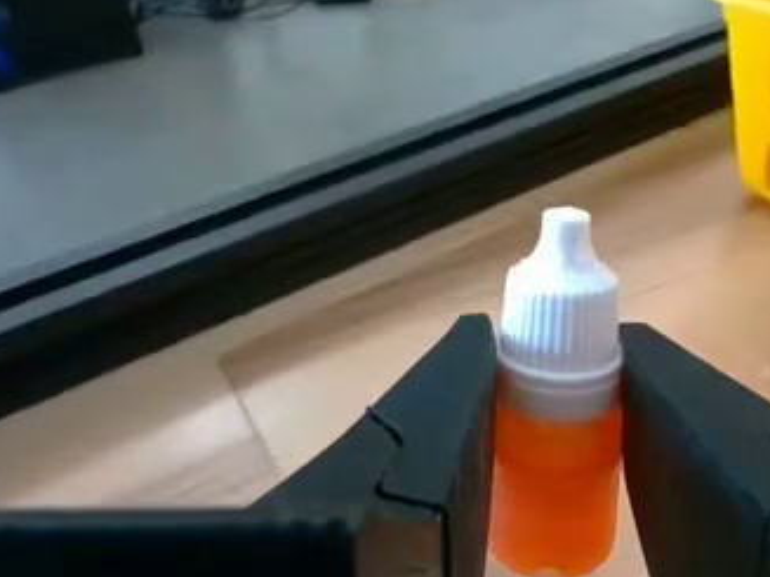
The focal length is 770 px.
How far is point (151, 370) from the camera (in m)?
0.157
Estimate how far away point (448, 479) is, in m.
0.064
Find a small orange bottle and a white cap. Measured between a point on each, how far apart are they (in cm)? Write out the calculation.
Small orange bottle: at (554, 516), depth ≈ 9.7 cm
White cap: at (559, 319), depth ≈ 9.0 cm
Difference in the image plane ≈ 2.6 cm
Depth difference = 9.7 − 9.0 = 0.7 cm
Total distance = √(difference in the image plane² + depth difference²) = √(2.6² + 0.7²) = 2.7 cm
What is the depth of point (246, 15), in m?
2.574
